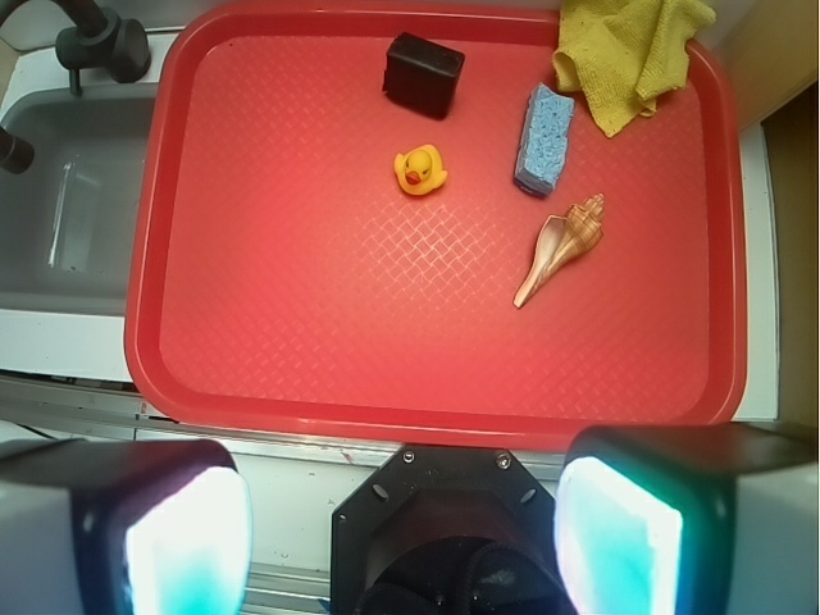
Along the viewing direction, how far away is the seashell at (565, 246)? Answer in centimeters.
26.8 cm
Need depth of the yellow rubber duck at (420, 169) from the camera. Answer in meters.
0.273 m
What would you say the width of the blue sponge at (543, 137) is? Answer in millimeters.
30 mm
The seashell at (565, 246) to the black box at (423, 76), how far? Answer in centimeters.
14.2 cm
